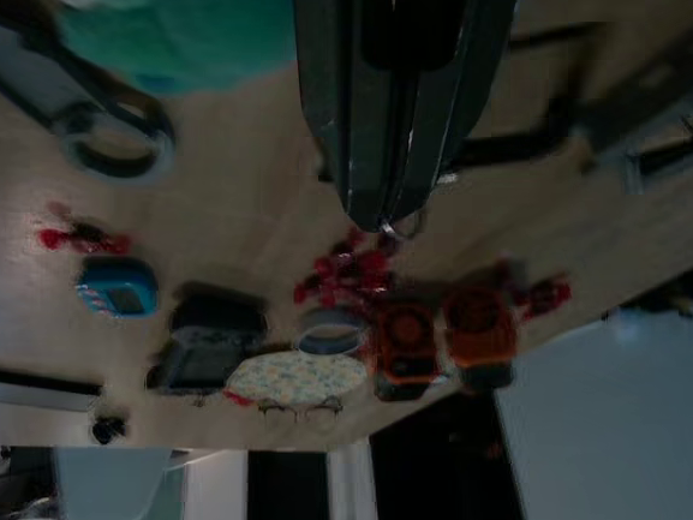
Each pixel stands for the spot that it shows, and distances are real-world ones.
distance between the point at (x=254, y=294) and the point at (x=394, y=310) ... 14 cm
distance between the point at (x=96, y=318) and the point at (x=96, y=280) ... 12 cm
distance between the point at (x=18, y=151) and the point at (x=677, y=65) ... 37 cm
camera range gap the point at (x=96, y=318) over the point at (x=96, y=280) ... 10 cm
sensor-to-point at (x=394, y=310) distance ... 48 cm
